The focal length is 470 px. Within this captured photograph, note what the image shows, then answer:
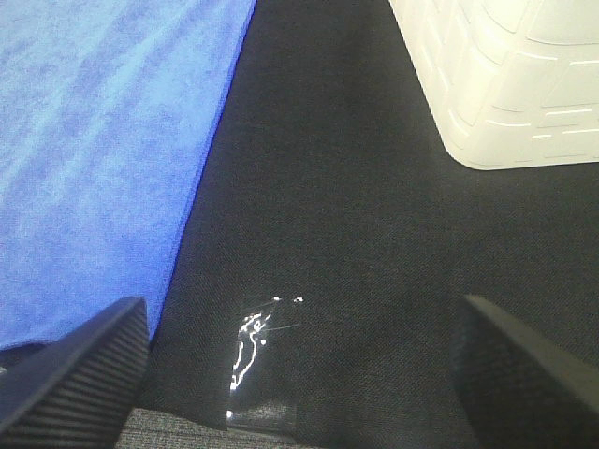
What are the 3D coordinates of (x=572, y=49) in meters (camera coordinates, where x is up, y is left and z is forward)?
(0.106, -0.181, 0.314)

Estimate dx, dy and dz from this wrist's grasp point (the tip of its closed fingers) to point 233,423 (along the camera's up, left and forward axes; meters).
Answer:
(-0.114, 0.045, 0.197)

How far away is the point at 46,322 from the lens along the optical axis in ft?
1.135

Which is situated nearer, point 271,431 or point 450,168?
point 271,431

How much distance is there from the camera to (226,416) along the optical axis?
32.0cm

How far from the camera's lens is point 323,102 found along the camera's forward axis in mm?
487

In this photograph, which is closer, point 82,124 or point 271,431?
point 271,431

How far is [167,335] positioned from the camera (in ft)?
1.136

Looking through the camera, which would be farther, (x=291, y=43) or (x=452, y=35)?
(x=291, y=43)

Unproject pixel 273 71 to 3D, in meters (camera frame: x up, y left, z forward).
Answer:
(0.149, 0.028, 0.512)

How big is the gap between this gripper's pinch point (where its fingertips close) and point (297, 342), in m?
0.235

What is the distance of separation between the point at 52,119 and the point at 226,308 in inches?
10.42

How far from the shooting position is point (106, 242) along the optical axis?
0.385 metres

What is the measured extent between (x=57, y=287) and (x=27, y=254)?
4.1cm

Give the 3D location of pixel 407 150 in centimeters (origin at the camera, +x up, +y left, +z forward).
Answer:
(5.6, -10.4, 45.3)

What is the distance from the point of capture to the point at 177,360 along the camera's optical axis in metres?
0.337

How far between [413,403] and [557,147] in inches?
10.09

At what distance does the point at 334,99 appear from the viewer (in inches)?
19.25

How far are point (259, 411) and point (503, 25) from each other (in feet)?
1.009

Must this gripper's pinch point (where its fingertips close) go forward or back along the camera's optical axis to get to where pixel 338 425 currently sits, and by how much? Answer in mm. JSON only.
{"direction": "forward", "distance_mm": 196}

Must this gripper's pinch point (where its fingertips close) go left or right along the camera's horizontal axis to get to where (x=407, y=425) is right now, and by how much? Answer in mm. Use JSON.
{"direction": "right", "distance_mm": 72}

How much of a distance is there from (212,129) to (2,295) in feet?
0.736

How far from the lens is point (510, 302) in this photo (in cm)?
36.7

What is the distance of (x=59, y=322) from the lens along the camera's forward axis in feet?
1.136

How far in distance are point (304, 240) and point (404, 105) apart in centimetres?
19.5
